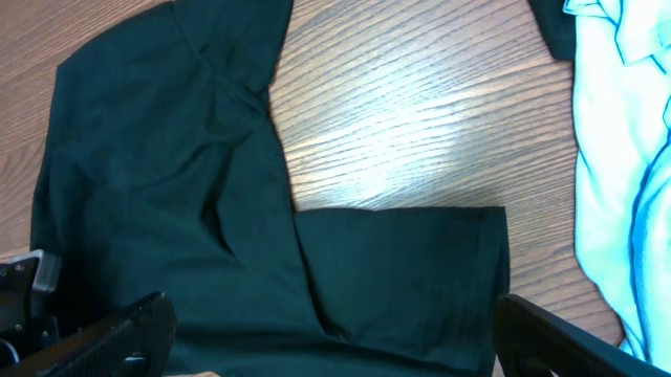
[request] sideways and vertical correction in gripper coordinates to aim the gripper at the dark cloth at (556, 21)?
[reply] In the gripper's frame, pointing the fingers straight at the dark cloth at (556, 21) calls for a shift of 18.8 cm right and 8.0 cm up.
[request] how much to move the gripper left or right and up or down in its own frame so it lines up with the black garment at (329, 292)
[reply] It's 0.4 cm left and 17.2 cm down in the gripper's frame.
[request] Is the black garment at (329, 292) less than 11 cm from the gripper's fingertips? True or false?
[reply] False
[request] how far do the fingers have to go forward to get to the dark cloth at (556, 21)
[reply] The dark cloth at (556, 21) is 24.8 cm ahead.
